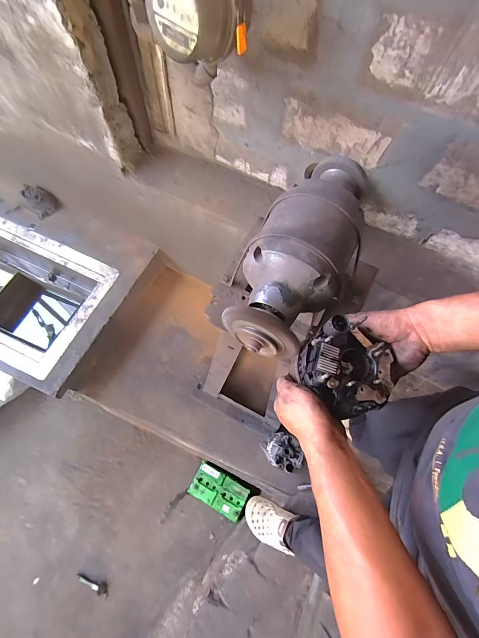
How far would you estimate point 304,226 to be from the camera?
1.614ft

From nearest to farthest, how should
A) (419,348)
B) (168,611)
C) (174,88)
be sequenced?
(419,348) < (174,88) < (168,611)

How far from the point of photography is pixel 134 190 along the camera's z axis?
121.4 cm

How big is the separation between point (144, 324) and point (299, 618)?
1180 millimetres

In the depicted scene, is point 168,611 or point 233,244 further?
point 168,611

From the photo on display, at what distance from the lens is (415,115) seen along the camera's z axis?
2.514 feet

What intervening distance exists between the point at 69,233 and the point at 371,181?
1304mm

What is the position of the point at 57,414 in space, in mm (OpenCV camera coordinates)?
(-1111, 587, 1987)

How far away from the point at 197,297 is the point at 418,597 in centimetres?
134.9

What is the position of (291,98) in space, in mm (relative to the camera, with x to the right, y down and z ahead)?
(138, -587, 866)

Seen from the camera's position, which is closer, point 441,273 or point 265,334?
point 265,334

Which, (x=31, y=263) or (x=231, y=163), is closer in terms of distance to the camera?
(x=231, y=163)

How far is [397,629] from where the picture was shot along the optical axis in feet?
0.89

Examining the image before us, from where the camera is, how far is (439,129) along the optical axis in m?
0.77

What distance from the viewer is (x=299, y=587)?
3.634ft

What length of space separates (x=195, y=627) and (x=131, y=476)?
3.261 ft

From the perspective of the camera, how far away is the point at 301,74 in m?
0.81

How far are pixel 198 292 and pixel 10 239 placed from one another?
0.87 meters

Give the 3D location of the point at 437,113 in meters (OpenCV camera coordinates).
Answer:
(0.456, -0.472, 0.747)

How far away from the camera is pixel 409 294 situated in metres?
0.98

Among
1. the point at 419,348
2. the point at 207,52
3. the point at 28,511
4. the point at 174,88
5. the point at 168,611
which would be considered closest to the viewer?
the point at 419,348

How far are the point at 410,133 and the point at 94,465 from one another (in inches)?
84.88

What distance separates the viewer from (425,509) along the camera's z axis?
35.0 cm
